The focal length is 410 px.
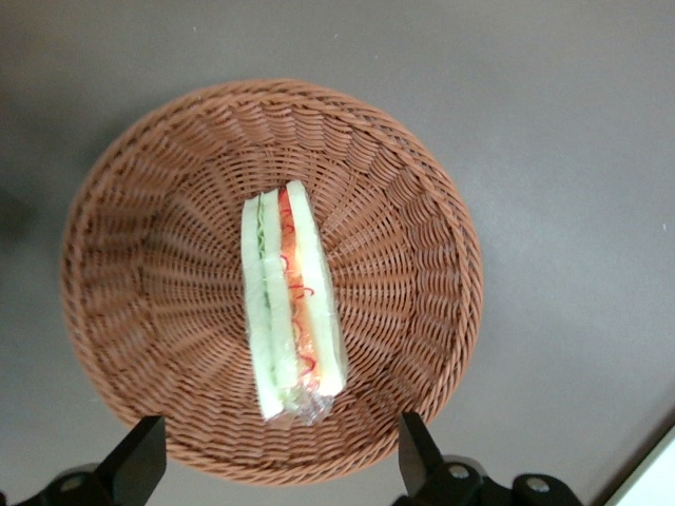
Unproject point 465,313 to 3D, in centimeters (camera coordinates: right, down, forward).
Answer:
(8.6, 3.8, 28.0)

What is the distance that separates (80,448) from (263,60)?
365 millimetres

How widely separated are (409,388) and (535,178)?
192mm

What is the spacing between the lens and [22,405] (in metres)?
0.352

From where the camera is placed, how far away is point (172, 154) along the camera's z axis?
27.9 cm

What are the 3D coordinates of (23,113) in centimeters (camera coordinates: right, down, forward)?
(-23.6, -10.8, 30.4)

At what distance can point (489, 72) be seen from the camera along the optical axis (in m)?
0.305

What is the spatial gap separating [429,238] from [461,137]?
85 mm

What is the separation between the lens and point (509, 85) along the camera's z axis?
12.09 inches

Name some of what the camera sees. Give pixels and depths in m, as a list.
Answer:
- basket (159, 210): 0.306 m
- sandwich (288, 306): 0.236 m

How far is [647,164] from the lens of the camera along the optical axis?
32.1 centimetres

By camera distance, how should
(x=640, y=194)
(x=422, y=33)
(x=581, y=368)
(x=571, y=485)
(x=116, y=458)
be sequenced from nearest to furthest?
(x=116, y=458) < (x=422, y=33) < (x=640, y=194) < (x=581, y=368) < (x=571, y=485)

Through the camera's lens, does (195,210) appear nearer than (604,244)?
Yes

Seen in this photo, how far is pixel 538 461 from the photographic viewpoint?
37.5 cm

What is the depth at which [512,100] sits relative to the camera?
309mm

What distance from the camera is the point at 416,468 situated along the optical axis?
0.119 meters

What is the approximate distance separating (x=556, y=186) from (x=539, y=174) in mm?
17

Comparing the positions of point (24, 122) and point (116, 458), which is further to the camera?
point (24, 122)
